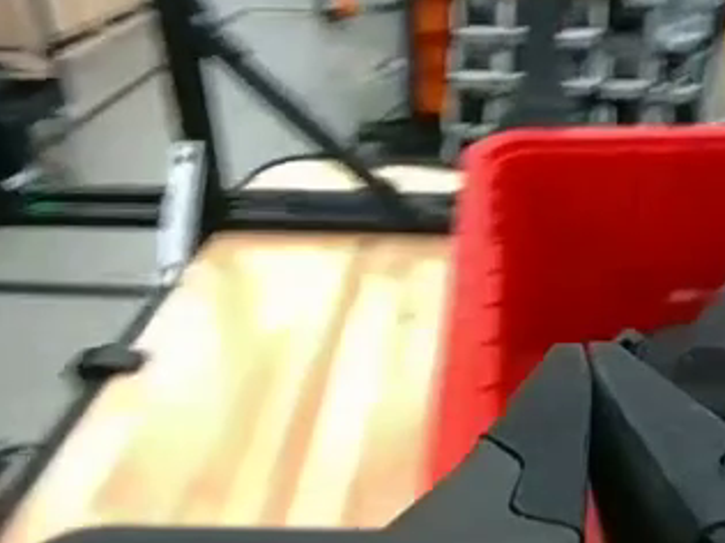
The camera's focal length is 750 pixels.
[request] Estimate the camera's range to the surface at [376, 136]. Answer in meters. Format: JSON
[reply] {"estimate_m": 3.034}
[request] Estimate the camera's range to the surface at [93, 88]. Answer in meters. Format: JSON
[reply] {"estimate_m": 3.909}
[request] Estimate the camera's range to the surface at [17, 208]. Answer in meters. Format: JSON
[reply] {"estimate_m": 0.933}
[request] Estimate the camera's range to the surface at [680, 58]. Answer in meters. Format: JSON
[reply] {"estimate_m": 2.234}
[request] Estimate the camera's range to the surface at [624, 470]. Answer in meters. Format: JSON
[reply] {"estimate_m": 0.077}
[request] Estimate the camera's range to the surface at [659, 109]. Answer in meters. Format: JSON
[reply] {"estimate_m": 2.325}
